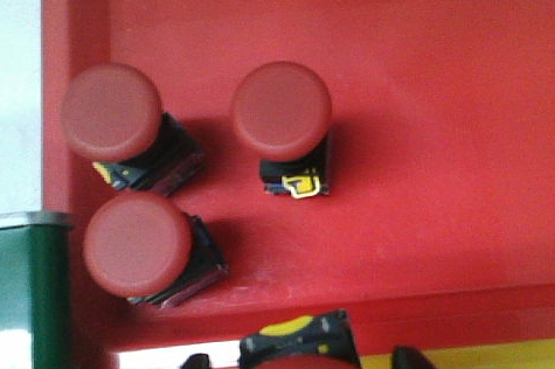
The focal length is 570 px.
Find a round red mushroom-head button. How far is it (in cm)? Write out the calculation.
Position in the image: (110, 112)
Opposite edges: (61, 112), (161, 112)
Size in pixels = 161 - 61 = 100 px
Actual size: about 3.7 cm
Depth = focal length * actual size / size in pixels = 570 * 3.7 / 100 = 21.1 cm
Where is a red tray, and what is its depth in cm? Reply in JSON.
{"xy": [499, 208], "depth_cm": 27.9}
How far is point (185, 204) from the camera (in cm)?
27.9
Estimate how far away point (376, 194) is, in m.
0.28
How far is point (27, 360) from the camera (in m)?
0.21
